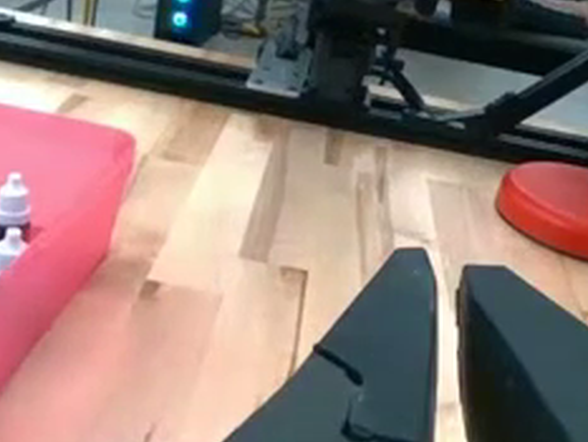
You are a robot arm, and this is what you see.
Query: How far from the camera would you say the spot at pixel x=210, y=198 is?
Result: 46.2 centimeters
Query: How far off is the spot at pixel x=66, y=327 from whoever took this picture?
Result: 35.1 centimeters
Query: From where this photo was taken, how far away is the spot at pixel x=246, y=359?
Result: 34.2 centimeters
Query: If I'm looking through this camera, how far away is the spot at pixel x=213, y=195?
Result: 46.6 centimeters
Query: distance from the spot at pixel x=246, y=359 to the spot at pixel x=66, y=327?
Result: 7.5 centimeters
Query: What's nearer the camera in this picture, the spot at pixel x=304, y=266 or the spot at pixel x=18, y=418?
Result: the spot at pixel x=18, y=418
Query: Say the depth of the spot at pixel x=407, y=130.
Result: 61.6 centimeters
